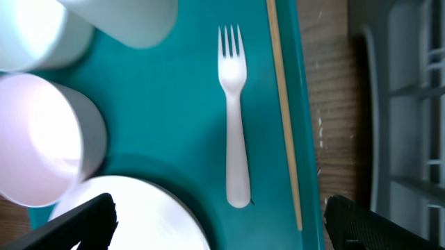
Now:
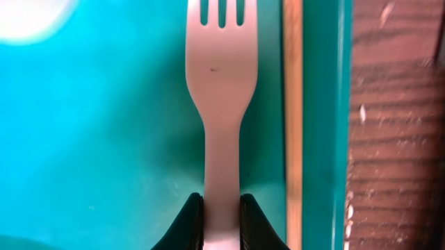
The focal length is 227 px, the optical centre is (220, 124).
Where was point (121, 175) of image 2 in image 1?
[193, 112]
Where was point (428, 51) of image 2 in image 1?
[344, 30]
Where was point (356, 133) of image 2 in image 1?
[315, 76]
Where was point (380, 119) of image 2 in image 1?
[327, 67]
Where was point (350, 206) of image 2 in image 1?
[319, 119]
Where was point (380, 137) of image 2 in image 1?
[329, 77]
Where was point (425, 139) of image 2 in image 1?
[353, 76]
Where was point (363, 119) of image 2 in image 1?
[318, 68]
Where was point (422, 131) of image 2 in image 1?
[351, 71]
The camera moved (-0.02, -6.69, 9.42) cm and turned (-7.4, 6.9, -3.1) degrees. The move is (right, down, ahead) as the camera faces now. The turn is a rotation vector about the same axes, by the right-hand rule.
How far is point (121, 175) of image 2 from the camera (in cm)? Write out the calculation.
Match in image 1: (193, 112)
Lens distortion: small
Without the rotation = (193, 112) rotated by (7.4, -6.9, 3.1) degrees = (166, 79)
Parallax in y = 79 − 175 = -96 px
Pixels from centre = 79 − 124 = -45 px
Depth = (focal length × move down − pixels from centre × move ahead) ÷ parallax = (227 × (-6.69) − (-45) × 9.42) ÷ (-96) = (-1518.63 − (-423.9)) ÷ (-96) = -1094.73 ÷ (-96) = 11.4 cm
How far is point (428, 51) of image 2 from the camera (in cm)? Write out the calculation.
Match in image 1: (344, 30)
Lens distortion: small
Without the rotation = (344, 30) rotated by (7.4, -6.9, 3.1) degrees = (322, 7)
Parallax in x = 322 − 428 = -106 px
Pixels from centre = 322 − 220 = 102 px
Depth = (focal length × move right − pixels from centre × move ahead) ÷ parallax = (227 × (-0.02) − 102 × 9.42) ÷ (-106) = (-4.54 − 960.84) ÷ (-106) = -965.38 ÷ (-106) = 9.1 cm
